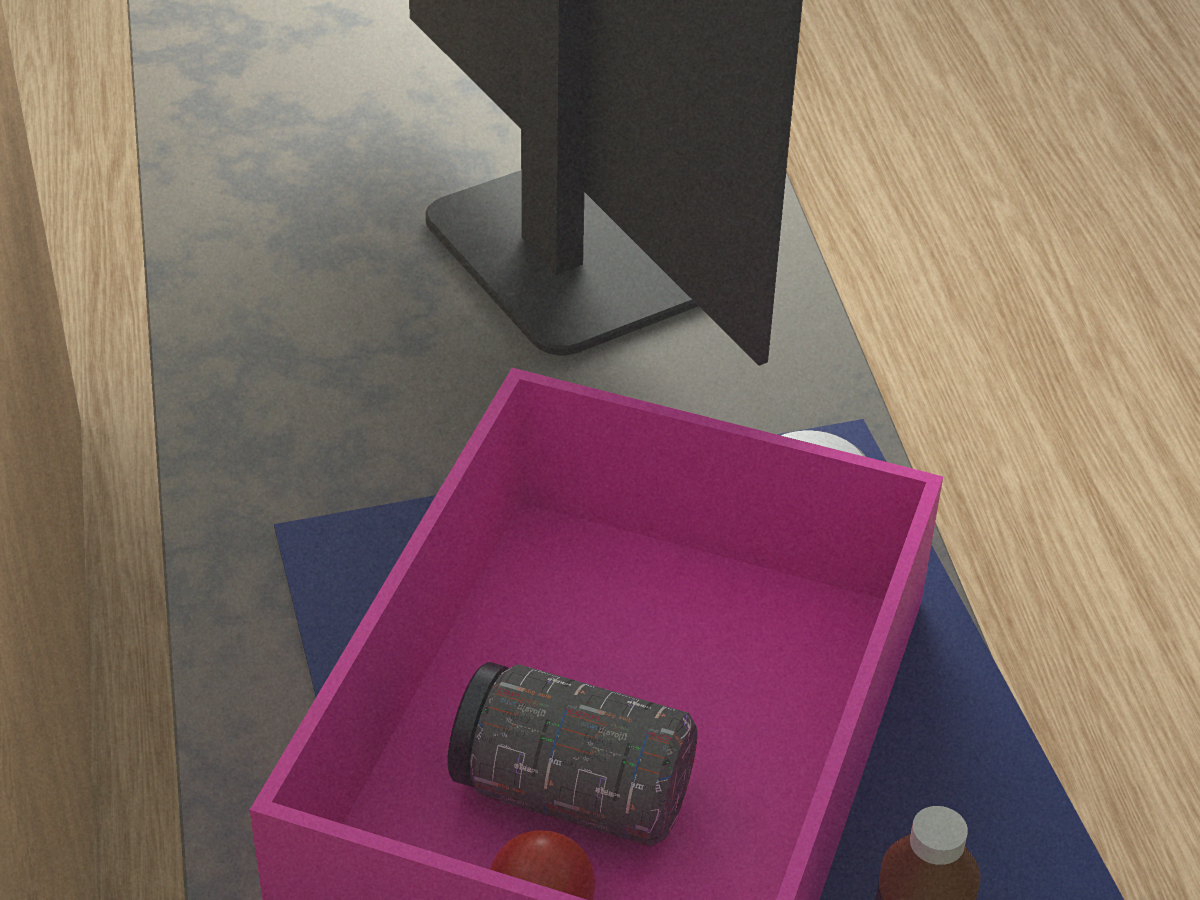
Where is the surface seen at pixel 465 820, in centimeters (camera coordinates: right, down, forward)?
(-8.3, 22.9, 136.7)

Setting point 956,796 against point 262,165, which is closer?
point 956,796

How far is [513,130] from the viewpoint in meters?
1.917

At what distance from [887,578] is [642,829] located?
0.939 feet

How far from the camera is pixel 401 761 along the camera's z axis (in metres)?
1.400

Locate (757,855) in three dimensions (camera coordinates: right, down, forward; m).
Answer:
(0.096, 0.248, 1.352)

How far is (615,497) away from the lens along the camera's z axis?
1536 millimetres

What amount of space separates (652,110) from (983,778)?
526 mm

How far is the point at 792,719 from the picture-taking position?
56.36 inches

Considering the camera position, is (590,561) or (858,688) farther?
(590,561)

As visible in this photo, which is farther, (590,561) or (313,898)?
(590,561)

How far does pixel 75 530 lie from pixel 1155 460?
4.497 ft

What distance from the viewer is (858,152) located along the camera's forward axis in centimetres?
336.1

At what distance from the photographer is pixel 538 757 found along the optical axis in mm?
1317

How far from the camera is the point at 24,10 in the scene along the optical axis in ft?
11.819

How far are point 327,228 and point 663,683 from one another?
558mm

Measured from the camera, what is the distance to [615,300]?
173.4 centimetres

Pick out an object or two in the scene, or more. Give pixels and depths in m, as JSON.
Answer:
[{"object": "monitor", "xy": [640, 148], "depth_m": 1.614}]
